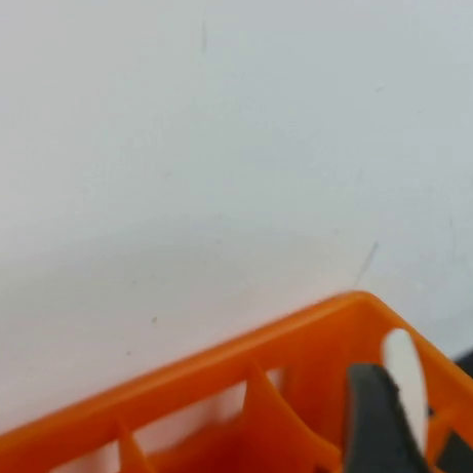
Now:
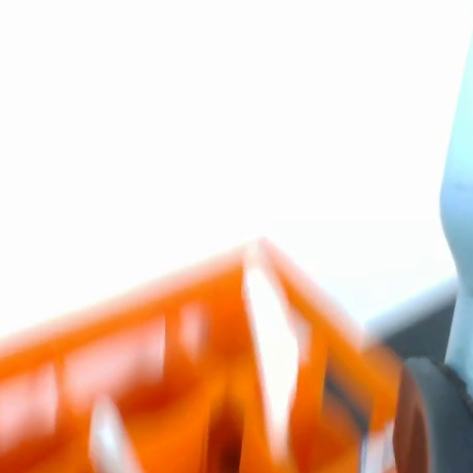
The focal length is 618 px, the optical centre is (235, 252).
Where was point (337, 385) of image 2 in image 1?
hidden
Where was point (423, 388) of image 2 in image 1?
on the gripper
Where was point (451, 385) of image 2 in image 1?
on the gripper
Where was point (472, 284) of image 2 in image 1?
out of view
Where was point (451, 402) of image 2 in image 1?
on the gripper
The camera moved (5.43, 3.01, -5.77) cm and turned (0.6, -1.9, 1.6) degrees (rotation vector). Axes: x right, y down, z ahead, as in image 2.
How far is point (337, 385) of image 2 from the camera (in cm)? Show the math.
Same point in image 1: hidden, so can't triangulate
Estimated depth: about 52.4 cm
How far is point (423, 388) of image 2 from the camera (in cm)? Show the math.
Same point in image 1: it moves with the camera, so can't triangulate
Estimated depth: about 9.9 cm
